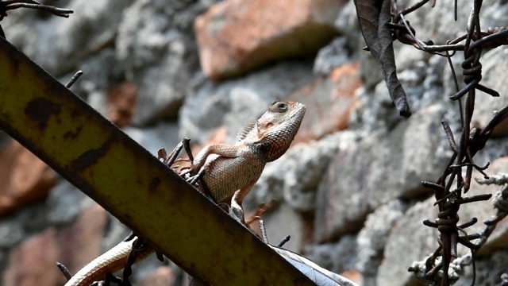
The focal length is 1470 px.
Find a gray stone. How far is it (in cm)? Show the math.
Location: (379, 173)
Edges: (315, 226), (442, 116)
Size in the image = sqrt((442 - 315)^2 + (226 - 116)^2) = 168 px
Real size: about 12.5 cm
Distance = focal length * real size / size in the image = 1470 * 12.5 / 168 = 109.4 cm
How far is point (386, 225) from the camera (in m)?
1.07
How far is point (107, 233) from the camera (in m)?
1.42
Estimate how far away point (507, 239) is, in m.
0.95
